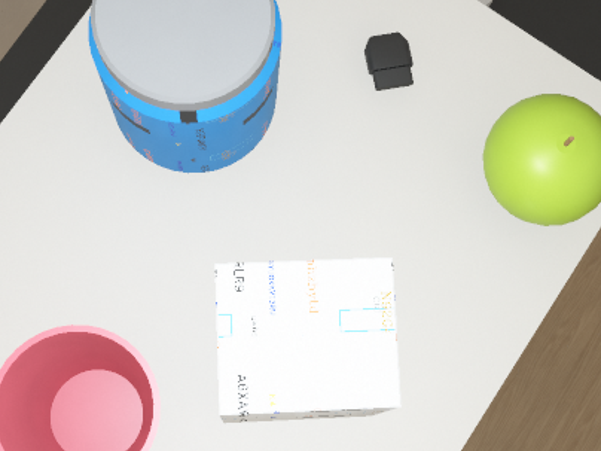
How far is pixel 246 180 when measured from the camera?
616 mm

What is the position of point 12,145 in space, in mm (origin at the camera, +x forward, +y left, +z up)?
(613, 151, 42)

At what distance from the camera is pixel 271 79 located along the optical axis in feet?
1.753

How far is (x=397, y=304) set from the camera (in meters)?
0.607

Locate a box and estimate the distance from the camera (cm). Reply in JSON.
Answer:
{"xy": [307, 340], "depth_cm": 48.3}

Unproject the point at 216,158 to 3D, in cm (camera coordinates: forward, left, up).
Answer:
(58.7, 4.2, 3.4)

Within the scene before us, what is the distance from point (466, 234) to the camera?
616mm

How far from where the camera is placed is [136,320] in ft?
1.964

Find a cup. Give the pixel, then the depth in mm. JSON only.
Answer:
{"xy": [73, 410], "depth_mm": 584}

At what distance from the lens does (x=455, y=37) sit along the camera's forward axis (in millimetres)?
638

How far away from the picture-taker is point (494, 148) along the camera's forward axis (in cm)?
58.0

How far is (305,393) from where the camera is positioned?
47.8 cm

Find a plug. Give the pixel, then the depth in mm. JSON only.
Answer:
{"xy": [389, 61], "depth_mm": 621}

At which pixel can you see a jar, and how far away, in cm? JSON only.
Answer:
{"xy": [188, 49], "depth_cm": 50.4}
